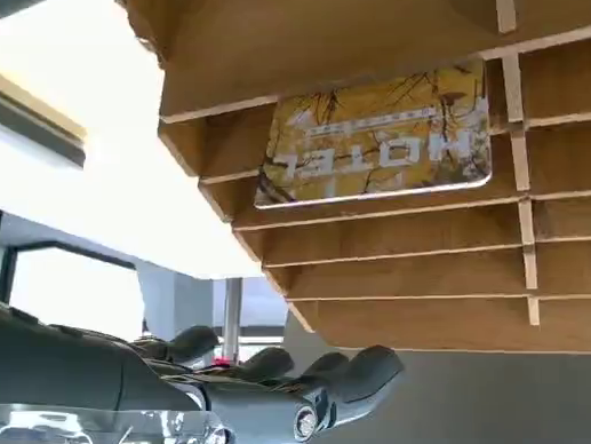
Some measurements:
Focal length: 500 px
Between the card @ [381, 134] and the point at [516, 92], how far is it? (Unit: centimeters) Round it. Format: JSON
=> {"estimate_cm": 3}
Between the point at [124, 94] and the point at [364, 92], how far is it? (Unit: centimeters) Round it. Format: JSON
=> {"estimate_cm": 20}
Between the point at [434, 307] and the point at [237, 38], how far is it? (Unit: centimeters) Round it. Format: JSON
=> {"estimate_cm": 14}
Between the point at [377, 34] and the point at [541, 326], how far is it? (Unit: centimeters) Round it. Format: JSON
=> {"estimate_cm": 14}
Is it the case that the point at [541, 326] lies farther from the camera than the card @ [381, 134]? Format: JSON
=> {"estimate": true}
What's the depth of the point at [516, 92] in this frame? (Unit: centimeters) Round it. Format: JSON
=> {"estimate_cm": 12}
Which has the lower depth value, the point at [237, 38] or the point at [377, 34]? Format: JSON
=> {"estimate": "point at [377, 34]"}
